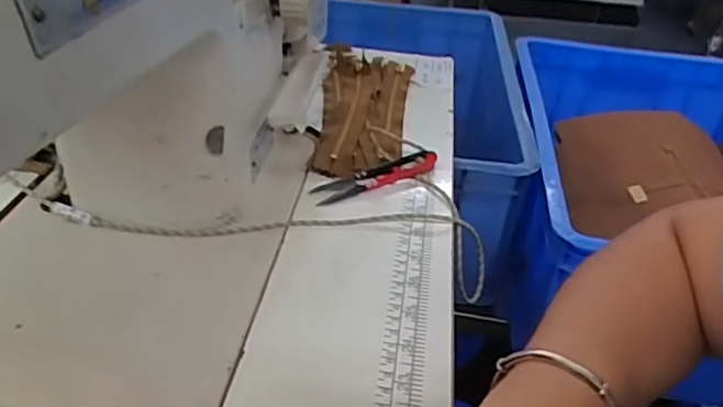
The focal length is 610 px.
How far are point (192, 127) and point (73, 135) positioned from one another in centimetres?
7.7

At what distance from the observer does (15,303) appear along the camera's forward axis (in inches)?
13.24

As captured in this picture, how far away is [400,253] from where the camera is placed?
0.398 meters

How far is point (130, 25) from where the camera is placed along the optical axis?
0.350 m

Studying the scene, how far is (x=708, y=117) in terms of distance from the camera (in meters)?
0.883

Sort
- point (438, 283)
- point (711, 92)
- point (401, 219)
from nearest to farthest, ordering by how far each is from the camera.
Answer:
point (438, 283) < point (401, 219) < point (711, 92)

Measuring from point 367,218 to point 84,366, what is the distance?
19.4 cm

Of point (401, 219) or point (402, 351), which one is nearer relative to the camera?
point (402, 351)

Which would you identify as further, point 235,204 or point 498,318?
point 498,318

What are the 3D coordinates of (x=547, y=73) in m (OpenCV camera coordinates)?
(0.280, -0.196, 0.925)

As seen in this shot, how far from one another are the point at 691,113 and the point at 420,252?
26.60 inches

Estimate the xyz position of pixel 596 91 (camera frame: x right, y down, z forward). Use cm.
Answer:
(34.5, -16.4, 90.4)

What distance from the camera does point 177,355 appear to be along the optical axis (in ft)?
1.052

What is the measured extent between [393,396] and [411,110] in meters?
0.328

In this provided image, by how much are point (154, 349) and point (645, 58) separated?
847 mm

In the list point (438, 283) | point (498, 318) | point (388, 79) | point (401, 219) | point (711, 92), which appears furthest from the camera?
point (711, 92)

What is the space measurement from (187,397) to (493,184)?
16.08 inches

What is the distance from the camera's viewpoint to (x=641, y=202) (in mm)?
720

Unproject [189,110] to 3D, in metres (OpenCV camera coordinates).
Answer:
(-0.097, -0.053, 0.348)

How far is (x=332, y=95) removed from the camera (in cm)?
55.9

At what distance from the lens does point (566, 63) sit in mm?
932

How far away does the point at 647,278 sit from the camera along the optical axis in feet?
1.109

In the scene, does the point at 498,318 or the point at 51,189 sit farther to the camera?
the point at 498,318
